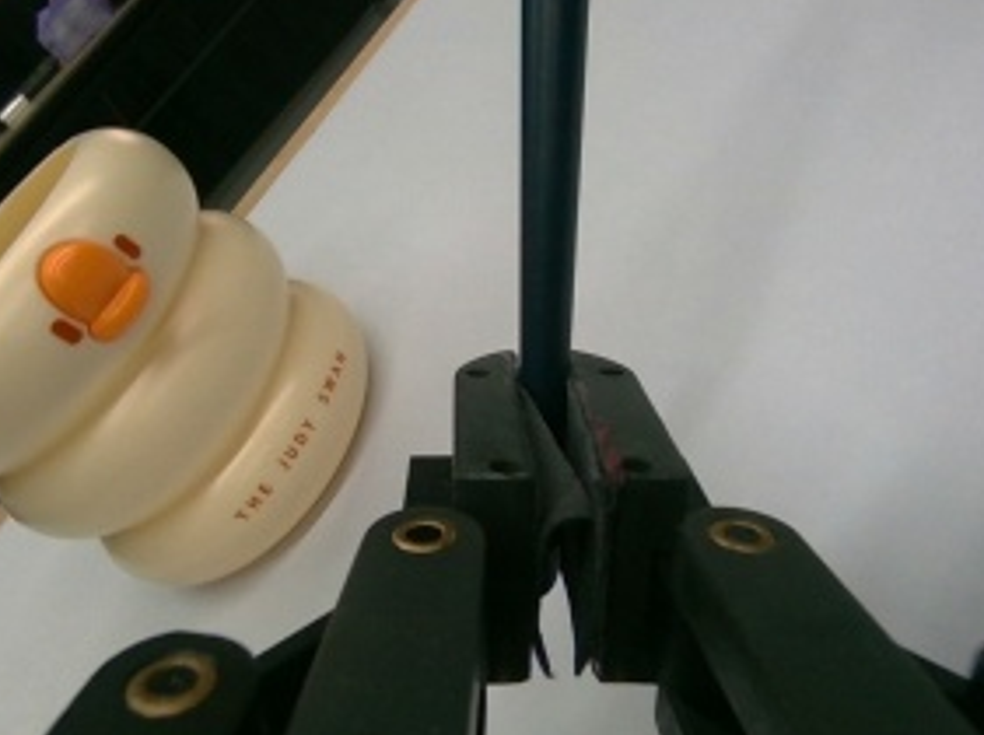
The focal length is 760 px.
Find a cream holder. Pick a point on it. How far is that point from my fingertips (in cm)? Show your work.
Where the fingertips would meet: pixel (528, 432), depth ~ 11.4 cm
Cream holder: pixel (113, 372), depth ~ 16.9 cm
Ahead = object depth - fingertip depth = 16.9 - 11.4 = 5.5 cm
Right of the fingertips ~ -8.8 cm
Down from the fingertips ~ -1.0 cm
Straight-line distance = sqrt(ahead**2 + right**2 + down**2) = sqrt(5.5**2 + (-8.8)**2 + (-1.0)**2) = 10.4 cm
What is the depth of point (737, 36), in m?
0.215
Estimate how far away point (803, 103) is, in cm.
18.2
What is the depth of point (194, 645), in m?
0.060
